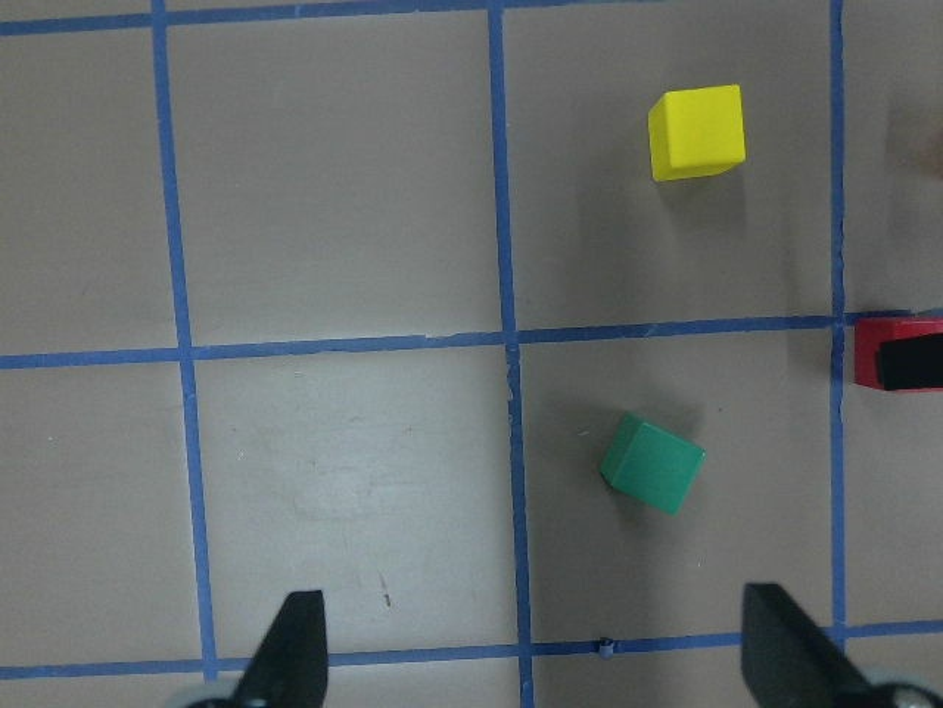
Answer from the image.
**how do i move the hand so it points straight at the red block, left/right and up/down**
Right: 26.6 cm, up: 3.9 cm.

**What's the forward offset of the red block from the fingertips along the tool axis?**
33.1 cm.

